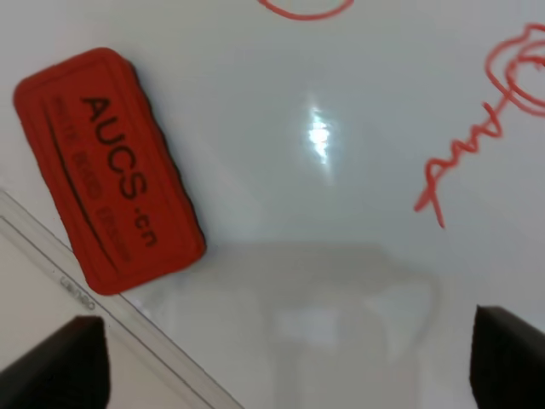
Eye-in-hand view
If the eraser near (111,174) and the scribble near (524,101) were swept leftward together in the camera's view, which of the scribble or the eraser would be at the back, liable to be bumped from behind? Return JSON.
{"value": "the scribble"}
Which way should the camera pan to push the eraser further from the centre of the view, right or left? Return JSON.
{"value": "right"}
